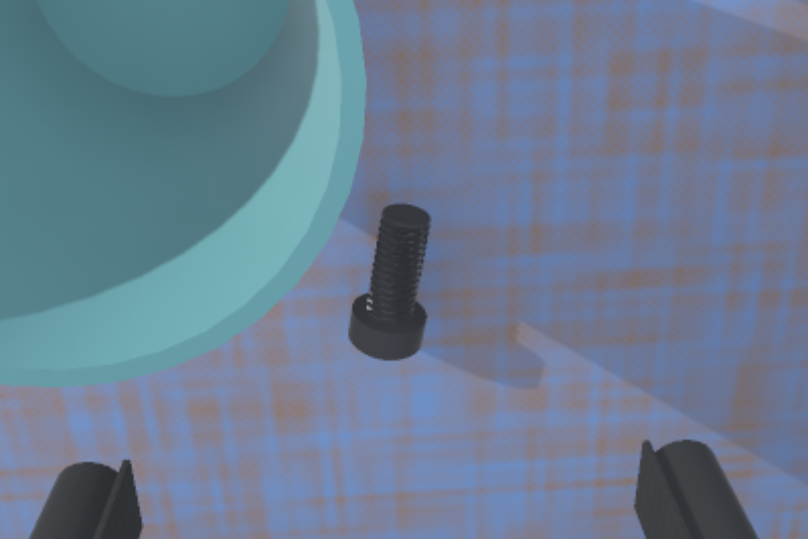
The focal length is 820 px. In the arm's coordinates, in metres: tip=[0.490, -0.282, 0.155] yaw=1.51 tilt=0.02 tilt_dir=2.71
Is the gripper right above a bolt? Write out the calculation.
Bolt: at (393, 288)
Spot straight below the gripper: (382, 277)
Gap right in the image ≈ 0.002 m
Gap up in the image ≈ -0.001 m
Image right, in the arm's axes = (cos(yaw), sin(yaw)) = (cos(1.51), sin(1.51)) = (0.061, 0.998)
Image up, in the arm's axes = (-sin(yaw), cos(yaw)) = (-0.998, 0.061)
Move = gap right × image right + gap up × image up = 0.002 × (0.061, 0.998) + (-0.001) × (-0.998, 0.061) = (0.001, 0.002) m
Target = tip + move = (0.490, -0.282) + (0.001, 0.002) = (0.491, -0.280) m
Distance to move = √(0.001² + 0.002²) = 0.002 m
Lined up (within 0.02 m)? 0.002 < 0.02, so yes
